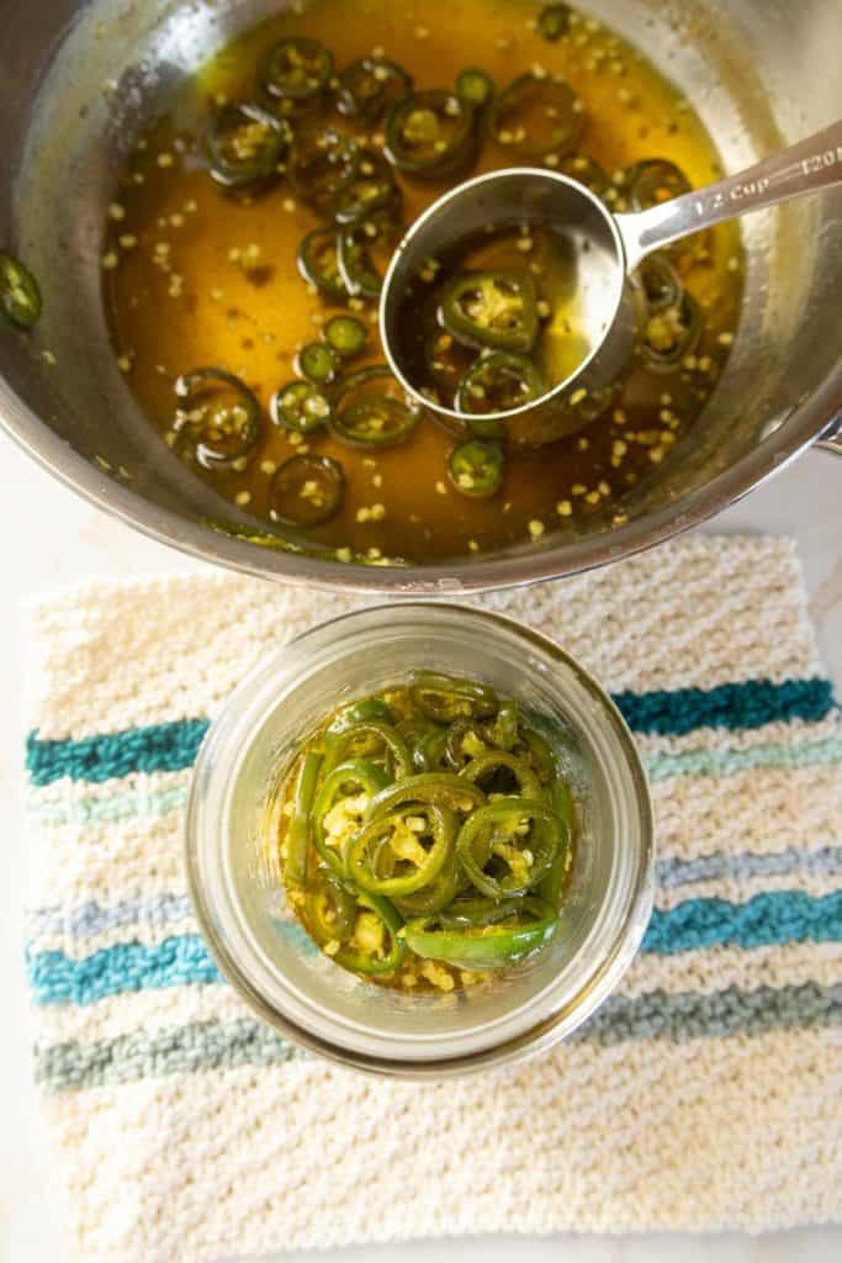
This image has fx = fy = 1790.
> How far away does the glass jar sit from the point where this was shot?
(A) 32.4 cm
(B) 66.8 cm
(A) 32.4 cm
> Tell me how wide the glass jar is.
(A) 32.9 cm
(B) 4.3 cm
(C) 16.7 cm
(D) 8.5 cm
(D) 8.5 cm
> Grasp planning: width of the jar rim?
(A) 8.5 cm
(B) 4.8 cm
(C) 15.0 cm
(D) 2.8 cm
(A) 8.5 cm
